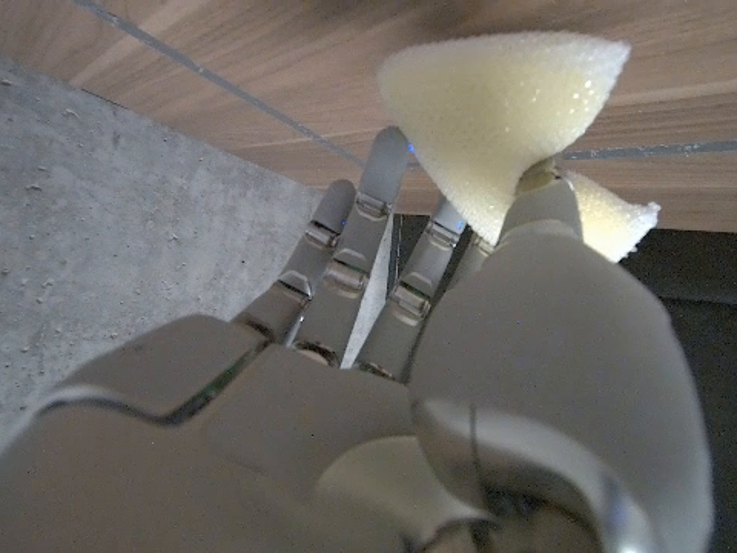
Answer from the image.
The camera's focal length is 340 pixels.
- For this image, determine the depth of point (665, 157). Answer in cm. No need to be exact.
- 27cm
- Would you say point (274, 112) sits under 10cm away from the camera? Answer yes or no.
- No
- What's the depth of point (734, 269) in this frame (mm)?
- 391mm
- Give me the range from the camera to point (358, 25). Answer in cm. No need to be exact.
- 21cm
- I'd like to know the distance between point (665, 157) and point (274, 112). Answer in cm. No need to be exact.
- 36cm
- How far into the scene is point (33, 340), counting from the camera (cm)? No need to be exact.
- 42cm
